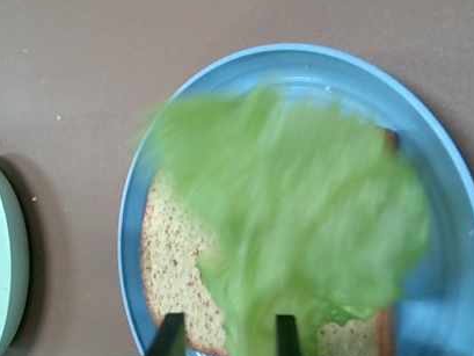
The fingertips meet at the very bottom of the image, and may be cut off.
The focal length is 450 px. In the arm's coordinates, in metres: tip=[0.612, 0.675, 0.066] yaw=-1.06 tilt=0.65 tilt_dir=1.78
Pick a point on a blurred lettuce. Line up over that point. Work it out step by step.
Blurred lettuce: at (291, 188)
Where the gripper would land: (258, 330)
Offset right in the picture ≈ 0.009 m
Offset up in the picture ≈ 0.057 m
Picture right, in the arm's axes = (cos(yaw), sin(yaw)) = (cos(-1.06), sin(-1.06)) = (0.489, -0.872)
Picture up, in the arm's axes = (-sin(yaw), cos(yaw)) = (0.872, 0.489)
Move = offset right · picture right + offset up · picture up = 0.009 · (0.489, -0.872) + 0.057 · (0.872, 0.489) = (0.054, 0.020) m
Goal = tip + move = (0.612, 0.675) + (0.054, 0.020) = (0.666, 0.695) m
Distance to move = √(0.054² + 0.020²) = 0.058 m
Lined up before moving (within 0.02 m)? 0.058 ≥ 0.02, so no
